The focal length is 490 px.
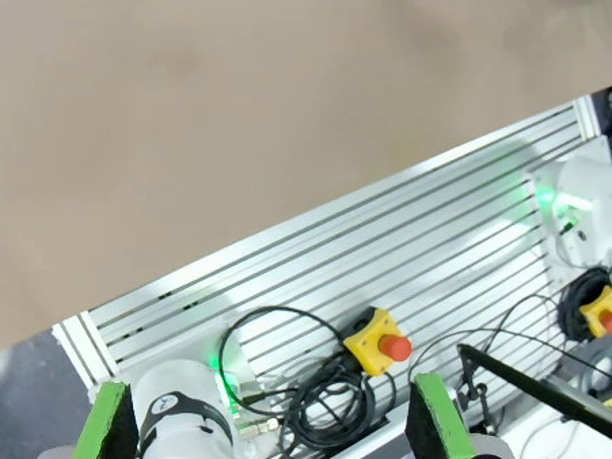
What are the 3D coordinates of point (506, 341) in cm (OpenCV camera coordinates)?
(38.8, 20.9, 87.8)

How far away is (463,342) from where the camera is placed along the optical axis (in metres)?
0.847

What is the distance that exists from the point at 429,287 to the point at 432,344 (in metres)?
0.105

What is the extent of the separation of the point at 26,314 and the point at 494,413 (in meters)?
0.852

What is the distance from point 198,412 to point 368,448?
1.068 feet

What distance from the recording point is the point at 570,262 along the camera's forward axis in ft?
2.768

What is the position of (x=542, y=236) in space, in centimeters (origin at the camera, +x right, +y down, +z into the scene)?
(45.0, 0.9, 86.8)

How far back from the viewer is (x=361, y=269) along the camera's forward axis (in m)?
0.769

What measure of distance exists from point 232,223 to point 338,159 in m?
0.148

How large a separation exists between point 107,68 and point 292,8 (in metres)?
0.227

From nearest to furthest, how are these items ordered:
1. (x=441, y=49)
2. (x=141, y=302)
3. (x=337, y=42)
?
1. (x=337, y=42)
2. (x=441, y=49)
3. (x=141, y=302)

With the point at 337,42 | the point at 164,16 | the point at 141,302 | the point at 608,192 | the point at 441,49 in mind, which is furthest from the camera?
the point at 608,192

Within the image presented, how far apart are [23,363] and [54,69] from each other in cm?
116.7

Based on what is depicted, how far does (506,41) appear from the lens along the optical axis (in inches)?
25.30

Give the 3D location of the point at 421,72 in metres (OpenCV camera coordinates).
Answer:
(0.151, -0.204, 0.609)

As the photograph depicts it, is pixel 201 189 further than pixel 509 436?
No

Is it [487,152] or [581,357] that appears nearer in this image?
[487,152]

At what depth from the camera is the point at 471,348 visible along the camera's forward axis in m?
0.763

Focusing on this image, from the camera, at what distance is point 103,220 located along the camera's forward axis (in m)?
0.520

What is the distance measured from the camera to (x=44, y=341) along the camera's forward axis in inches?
51.88

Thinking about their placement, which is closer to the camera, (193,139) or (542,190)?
(193,139)

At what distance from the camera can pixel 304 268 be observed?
2.435 feet

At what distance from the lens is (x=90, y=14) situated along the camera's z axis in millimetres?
487
